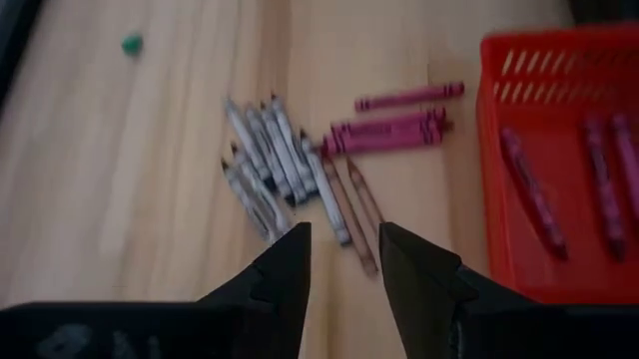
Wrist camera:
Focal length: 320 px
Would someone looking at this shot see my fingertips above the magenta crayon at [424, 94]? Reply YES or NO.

NO.

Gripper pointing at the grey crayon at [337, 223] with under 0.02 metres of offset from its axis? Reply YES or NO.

NO

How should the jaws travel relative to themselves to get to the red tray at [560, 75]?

The fingertips need to go 0.139 metres to the right, 0.050 metres up and 0.115 metres forward.

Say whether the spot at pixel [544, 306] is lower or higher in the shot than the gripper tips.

In the shot, the spot at pixel [544, 306] appears lower than the gripper tips.

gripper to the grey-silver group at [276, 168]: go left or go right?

Should be left.

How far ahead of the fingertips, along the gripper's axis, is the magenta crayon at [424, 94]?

Still 0.149 metres.

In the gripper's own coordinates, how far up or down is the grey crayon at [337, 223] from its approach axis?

The up/down move of the end effector in its own frame that lines it up with the grey crayon at [337, 223] is 0.042 metres down.

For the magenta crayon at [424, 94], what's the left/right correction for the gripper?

Close to 0.065 metres to the right.

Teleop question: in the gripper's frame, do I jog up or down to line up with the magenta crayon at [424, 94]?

To aim directly at the magenta crayon at [424, 94], the end effector must shift, in its own frame, up.

